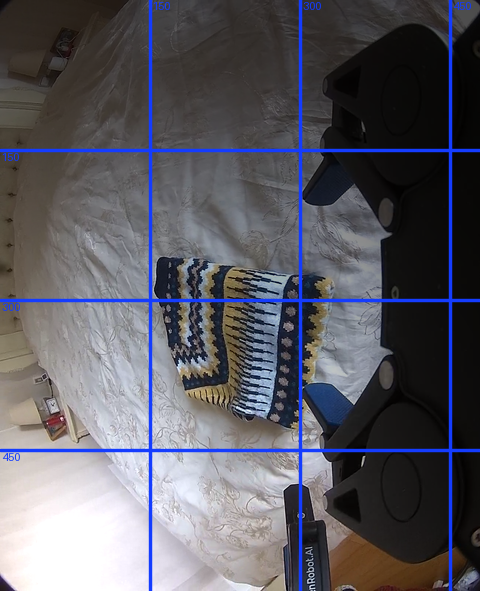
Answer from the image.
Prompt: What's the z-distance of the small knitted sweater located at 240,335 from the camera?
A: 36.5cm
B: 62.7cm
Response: A

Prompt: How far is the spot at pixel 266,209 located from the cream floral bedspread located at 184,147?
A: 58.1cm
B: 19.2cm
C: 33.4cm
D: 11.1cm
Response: B

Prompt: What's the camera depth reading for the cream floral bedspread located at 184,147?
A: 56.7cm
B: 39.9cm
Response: B

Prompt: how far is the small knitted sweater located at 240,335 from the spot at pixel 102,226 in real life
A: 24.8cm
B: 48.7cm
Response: B

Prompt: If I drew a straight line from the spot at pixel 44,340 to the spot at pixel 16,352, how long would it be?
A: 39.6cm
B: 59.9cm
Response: B

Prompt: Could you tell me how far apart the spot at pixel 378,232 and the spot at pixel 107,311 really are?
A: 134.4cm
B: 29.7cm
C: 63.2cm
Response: C

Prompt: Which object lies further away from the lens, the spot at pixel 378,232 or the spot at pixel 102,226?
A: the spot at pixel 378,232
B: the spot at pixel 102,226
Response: B

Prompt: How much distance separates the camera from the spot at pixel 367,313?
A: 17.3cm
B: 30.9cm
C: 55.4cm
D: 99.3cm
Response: B

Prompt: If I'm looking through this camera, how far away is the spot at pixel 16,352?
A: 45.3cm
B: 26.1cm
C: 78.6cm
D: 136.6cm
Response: D

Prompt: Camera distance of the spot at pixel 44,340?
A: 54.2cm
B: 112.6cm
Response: B

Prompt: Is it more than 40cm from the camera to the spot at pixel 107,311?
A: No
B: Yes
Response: B

